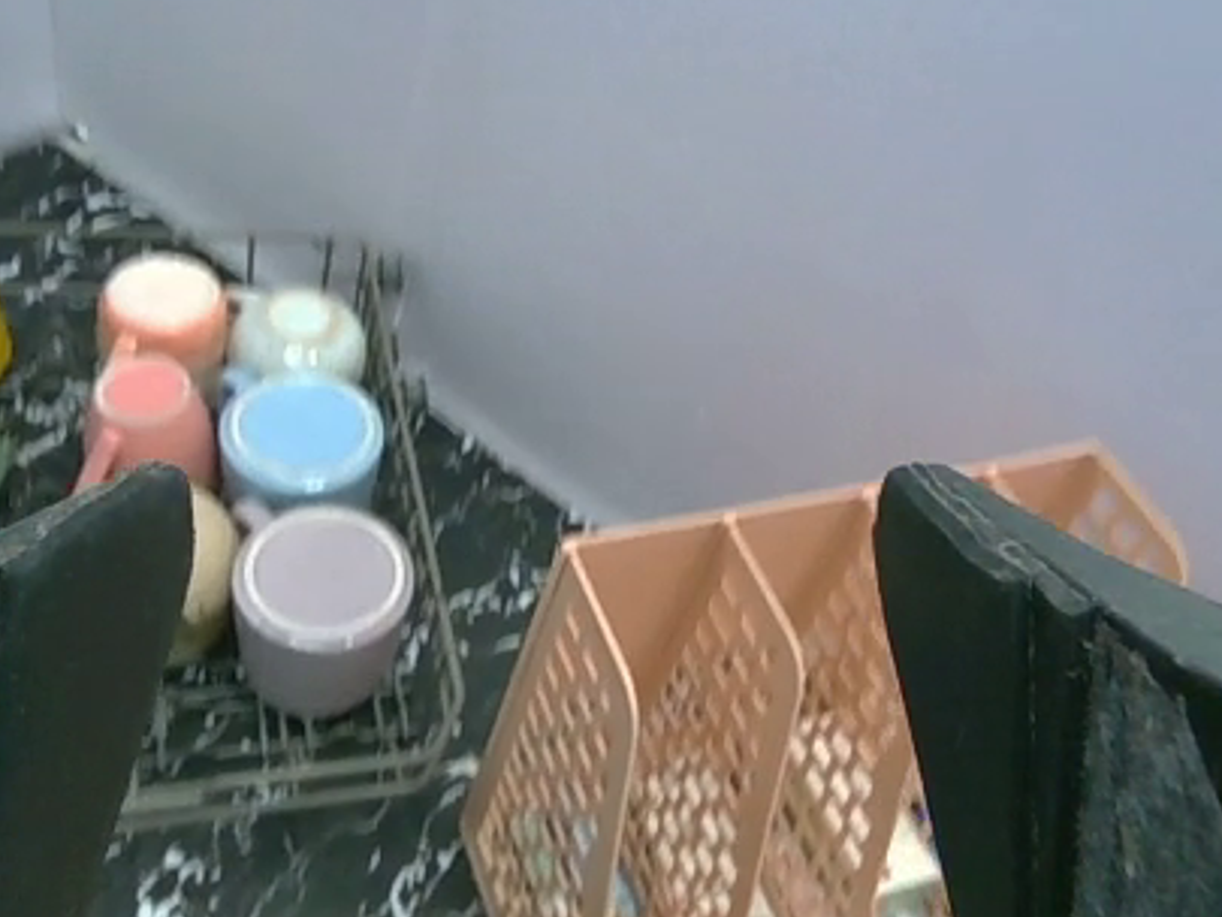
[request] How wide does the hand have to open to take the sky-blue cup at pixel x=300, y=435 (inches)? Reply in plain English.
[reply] Side to side, the width of the sky-blue cup at pixel x=300, y=435 is about 3.9 in.
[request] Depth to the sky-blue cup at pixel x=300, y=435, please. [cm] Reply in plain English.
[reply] The z-distance from the camera to the sky-blue cup at pixel x=300, y=435 is 75.0 cm.
